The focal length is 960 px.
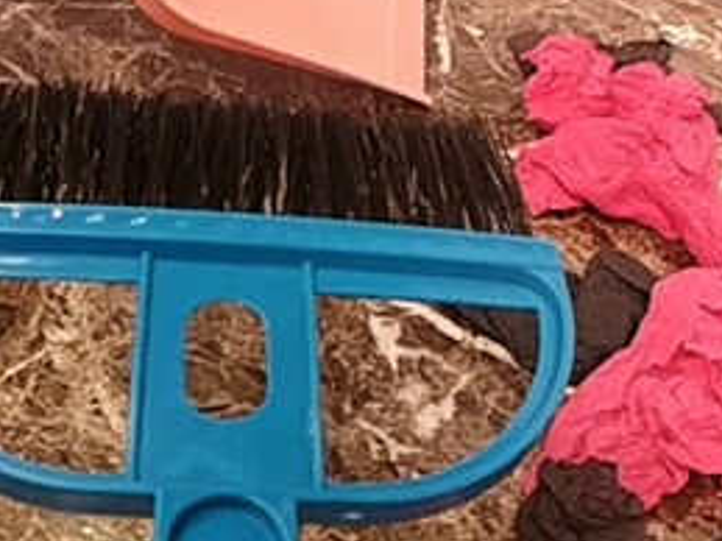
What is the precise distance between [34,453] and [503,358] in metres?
0.132

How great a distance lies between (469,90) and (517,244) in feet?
0.760

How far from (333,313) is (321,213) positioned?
0.125 meters

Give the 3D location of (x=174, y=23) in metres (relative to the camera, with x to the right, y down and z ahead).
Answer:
(-0.061, -0.085, 0.317)

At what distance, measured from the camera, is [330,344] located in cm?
26.7

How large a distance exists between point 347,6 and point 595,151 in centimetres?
11.1

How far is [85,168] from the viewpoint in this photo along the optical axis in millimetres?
150

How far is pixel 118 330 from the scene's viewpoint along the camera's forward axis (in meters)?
0.261

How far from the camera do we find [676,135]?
33.2 centimetres

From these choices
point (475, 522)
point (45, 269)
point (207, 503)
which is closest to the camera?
point (207, 503)

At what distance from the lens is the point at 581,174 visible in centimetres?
31.6

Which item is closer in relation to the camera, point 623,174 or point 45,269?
point 45,269

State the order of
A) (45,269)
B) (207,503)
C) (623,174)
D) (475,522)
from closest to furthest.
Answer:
1. (207,503)
2. (45,269)
3. (475,522)
4. (623,174)

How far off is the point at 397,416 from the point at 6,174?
0.136 metres

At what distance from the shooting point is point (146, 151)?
0.156 meters

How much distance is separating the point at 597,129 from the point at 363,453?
0.148 meters

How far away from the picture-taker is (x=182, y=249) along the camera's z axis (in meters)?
0.139

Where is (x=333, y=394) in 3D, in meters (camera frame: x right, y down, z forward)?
(-0.007, 0.033, 0.254)

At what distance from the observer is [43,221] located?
135mm

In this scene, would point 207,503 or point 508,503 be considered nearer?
point 207,503

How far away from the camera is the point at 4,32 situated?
1.217 ft

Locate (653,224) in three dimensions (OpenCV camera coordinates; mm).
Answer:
(101, -18, 321)
